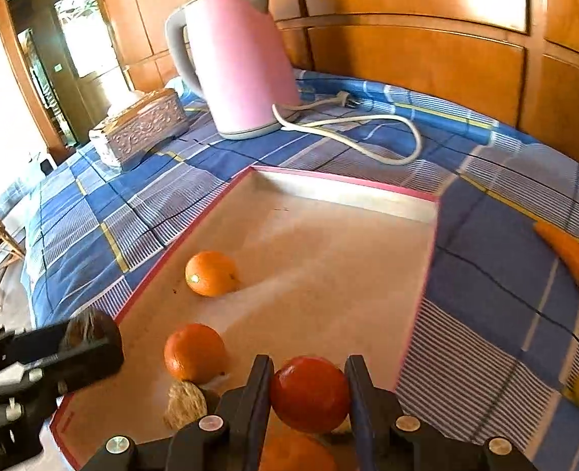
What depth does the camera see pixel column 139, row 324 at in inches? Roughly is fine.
Depth: 8 in.
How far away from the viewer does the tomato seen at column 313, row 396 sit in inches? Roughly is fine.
I'd say 4 in.
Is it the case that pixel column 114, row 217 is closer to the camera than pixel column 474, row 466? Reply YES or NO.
NO
